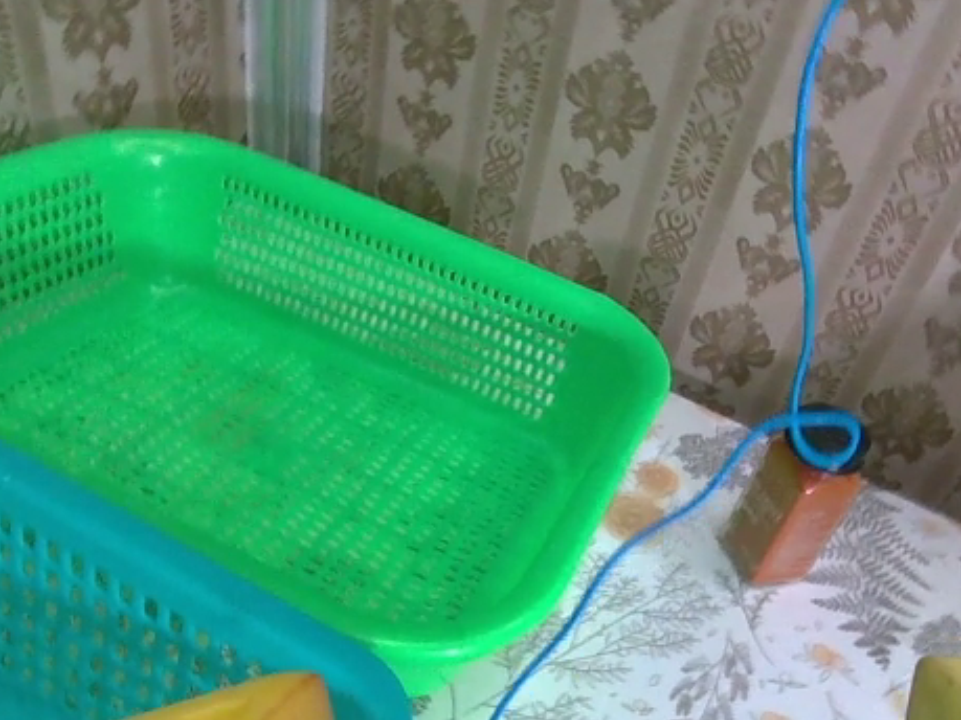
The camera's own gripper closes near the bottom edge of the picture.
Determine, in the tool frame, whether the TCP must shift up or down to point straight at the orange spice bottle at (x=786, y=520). down
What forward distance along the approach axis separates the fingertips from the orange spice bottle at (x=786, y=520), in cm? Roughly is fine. 29cm
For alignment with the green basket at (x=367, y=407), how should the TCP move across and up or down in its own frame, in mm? left: 147mm and down: 145mm
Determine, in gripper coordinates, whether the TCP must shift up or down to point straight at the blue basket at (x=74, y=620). down
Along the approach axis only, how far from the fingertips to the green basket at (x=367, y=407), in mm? 377mm
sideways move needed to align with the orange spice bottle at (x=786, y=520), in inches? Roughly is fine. right: 4in
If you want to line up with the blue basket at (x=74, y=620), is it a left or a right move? left
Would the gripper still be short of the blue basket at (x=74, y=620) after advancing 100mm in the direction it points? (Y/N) Y
